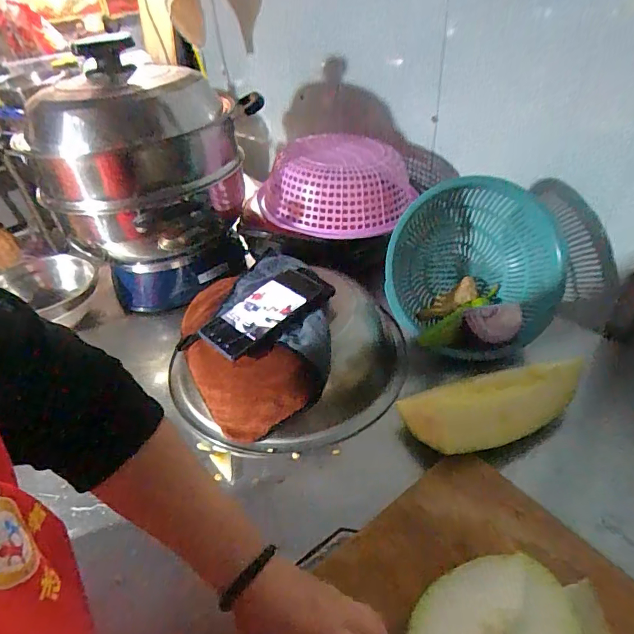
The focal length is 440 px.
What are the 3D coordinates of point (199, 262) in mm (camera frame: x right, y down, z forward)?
(-218, -101, 823)

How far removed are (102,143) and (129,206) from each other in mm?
117

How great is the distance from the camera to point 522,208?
27.88 inches

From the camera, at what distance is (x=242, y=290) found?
0.660 m

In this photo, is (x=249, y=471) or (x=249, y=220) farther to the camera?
(x=249, y=220)

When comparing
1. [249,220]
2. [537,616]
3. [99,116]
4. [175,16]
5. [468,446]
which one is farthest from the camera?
[175,16]

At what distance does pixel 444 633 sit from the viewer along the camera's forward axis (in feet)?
1.232

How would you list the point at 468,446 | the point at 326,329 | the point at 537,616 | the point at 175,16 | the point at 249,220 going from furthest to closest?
the point at 175,16, the point at 249,220, the point at 326,329, the point at 468,446, the point at 537,616

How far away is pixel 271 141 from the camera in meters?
1.375

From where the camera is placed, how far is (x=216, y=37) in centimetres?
158.3

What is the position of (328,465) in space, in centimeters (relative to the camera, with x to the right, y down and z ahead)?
(1.5, 18.8, 55.8)

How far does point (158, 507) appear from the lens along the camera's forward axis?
0.374m

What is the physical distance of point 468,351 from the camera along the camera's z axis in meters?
0.650

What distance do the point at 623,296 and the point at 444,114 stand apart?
0.655 metres

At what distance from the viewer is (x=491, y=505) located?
1.531ft

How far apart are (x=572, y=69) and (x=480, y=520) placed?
91.3 centimetres

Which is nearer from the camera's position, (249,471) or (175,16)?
(249,471)

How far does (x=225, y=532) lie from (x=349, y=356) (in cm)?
30.5

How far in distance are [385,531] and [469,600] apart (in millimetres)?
104

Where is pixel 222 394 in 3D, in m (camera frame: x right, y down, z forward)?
(-0.124, 0.101, 0.580)

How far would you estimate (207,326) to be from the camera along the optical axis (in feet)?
1.967

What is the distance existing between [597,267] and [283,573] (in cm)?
68.0
